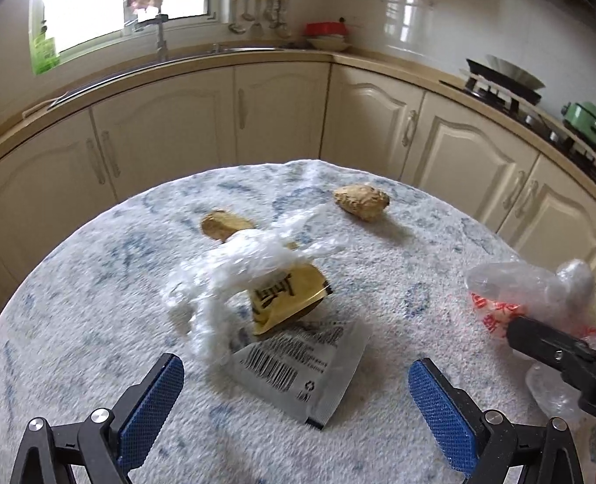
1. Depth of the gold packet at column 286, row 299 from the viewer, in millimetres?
127mm
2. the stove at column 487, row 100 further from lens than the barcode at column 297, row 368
Yep
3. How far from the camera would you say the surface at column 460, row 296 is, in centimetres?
16.5cm
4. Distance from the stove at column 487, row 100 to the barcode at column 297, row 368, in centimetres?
94.3cm
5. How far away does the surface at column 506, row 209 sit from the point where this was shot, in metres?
0.683m
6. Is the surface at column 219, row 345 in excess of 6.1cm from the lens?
Yep
